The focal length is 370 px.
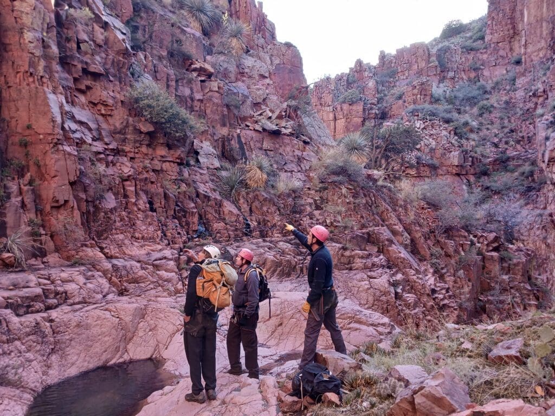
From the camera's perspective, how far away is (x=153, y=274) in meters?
8.62

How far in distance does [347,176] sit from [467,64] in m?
33.6

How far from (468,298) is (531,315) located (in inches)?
311

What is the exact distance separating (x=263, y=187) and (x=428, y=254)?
20.7ft

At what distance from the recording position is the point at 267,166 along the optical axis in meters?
13.0

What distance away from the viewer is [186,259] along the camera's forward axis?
9.41 m

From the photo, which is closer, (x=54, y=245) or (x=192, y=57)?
(x=54, y=245)

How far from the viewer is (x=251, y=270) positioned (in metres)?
5.23

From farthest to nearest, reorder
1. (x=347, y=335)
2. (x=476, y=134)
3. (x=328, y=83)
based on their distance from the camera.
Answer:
(x=328, y=83), (x=476, y=134), (x=347, y=335)

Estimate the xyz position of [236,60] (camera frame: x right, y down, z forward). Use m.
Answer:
(-1.81, -6.46, 16.36)

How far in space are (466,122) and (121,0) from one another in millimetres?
28202

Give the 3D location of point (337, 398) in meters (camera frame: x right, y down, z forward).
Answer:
(0.67, 2.11, 4.14)

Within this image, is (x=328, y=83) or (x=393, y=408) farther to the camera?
(x=328, y=83)

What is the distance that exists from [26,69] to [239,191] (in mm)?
6233

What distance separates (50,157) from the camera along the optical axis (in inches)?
322

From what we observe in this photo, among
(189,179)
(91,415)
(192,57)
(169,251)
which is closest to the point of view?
(91,415)

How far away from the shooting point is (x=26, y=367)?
5.55m

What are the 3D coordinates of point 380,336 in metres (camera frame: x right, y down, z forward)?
(2.05, 2.55, 7.41)

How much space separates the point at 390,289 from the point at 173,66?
35.2ft

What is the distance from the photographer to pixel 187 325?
4699mm

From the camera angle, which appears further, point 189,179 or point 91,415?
point 189,179

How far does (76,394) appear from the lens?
208 inches

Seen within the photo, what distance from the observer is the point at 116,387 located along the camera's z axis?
5496 millimetres
